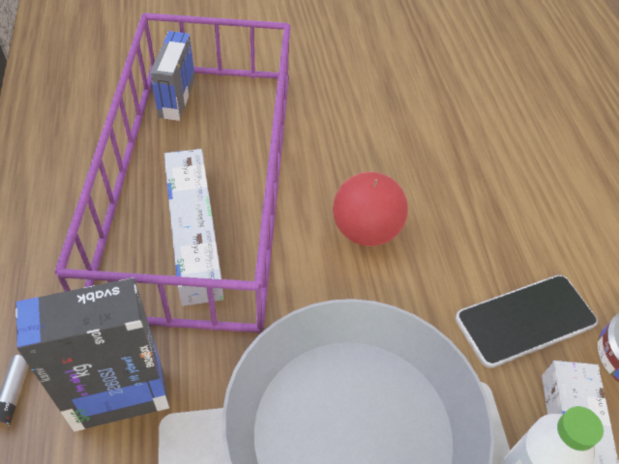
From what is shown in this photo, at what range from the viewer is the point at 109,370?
1.724 feet

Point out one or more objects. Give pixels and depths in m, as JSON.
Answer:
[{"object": "box", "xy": [93, 353], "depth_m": 0.497}, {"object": "bottle", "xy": [559, 439], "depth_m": 0.493}, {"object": "phone", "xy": [525, 320], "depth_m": 0.683}]

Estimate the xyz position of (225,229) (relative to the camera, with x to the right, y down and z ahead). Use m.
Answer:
(-0.096, -0.003, 0.745)

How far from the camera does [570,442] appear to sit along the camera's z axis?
0.481 metres

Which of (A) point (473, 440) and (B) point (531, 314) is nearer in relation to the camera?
(A) point (473, 440)

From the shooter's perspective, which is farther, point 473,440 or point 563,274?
point 563,274

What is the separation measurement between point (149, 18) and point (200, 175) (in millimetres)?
243

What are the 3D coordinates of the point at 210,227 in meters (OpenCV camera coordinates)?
(-0.107, -0.005, 0.697)

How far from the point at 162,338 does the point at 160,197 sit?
18.8 cm

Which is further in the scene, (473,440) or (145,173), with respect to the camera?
(145,173)

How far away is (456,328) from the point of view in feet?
2.241

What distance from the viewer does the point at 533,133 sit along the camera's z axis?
865 millimetres

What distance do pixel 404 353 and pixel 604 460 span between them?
200 millimetres

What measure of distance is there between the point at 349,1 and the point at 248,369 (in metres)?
0.660

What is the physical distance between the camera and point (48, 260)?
2.325 feet

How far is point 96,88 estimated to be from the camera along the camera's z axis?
0.877 metres

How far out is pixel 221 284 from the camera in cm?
59.5

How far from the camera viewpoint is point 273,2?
101.4 centimetres
